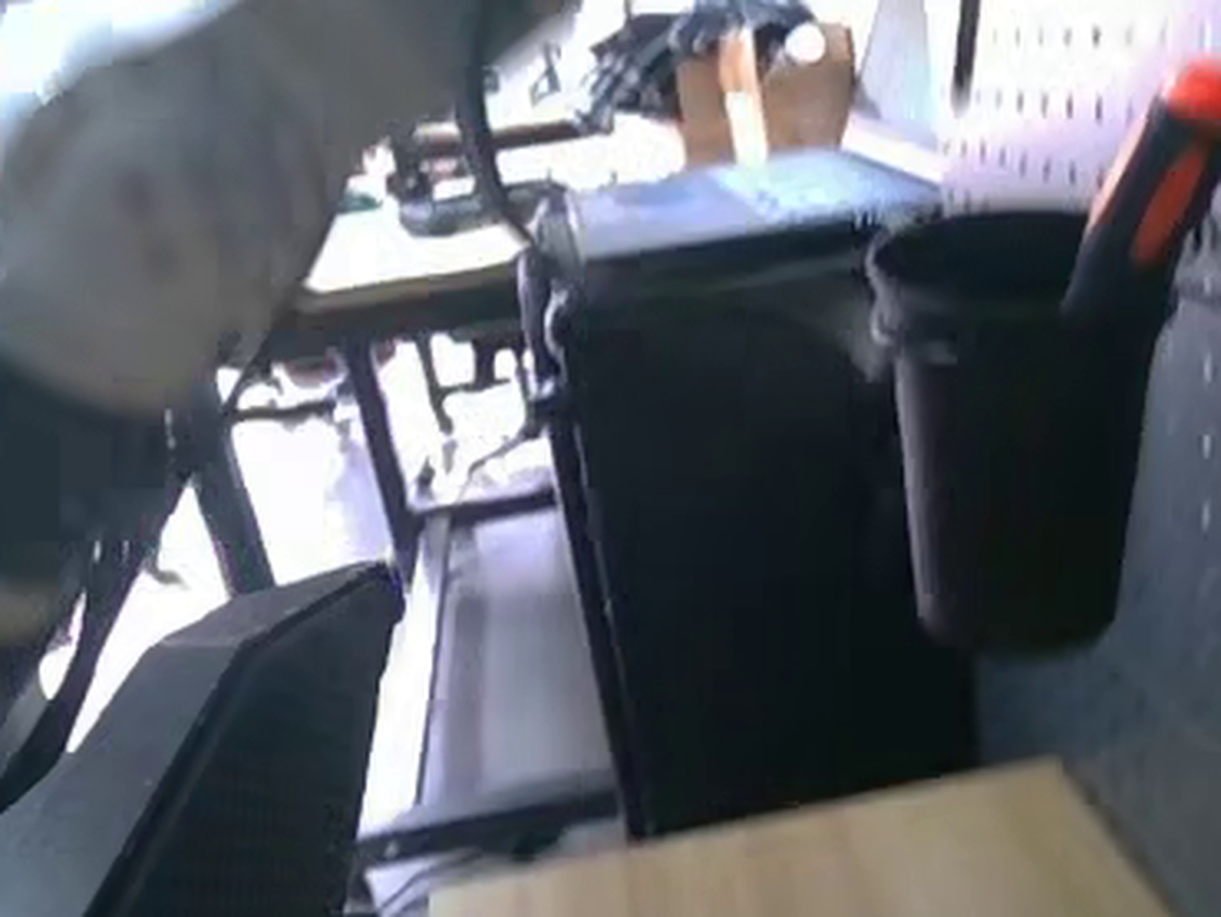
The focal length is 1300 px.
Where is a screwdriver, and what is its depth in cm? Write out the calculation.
Position in the image: (1176, 159)
Opposite edges: (1101, 317), (1216, 62)
Apparent span = √((1216 - 1101)² + (317 - 62)²) = 280 px
Real span ≈ 6.6 cm
Distance from the camera = focal length · real span / apparent span = 1300 · 6.6 / 280 = 30.6 cm
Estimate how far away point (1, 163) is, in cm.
23.7
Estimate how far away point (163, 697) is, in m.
0.078
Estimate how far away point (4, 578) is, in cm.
26.1
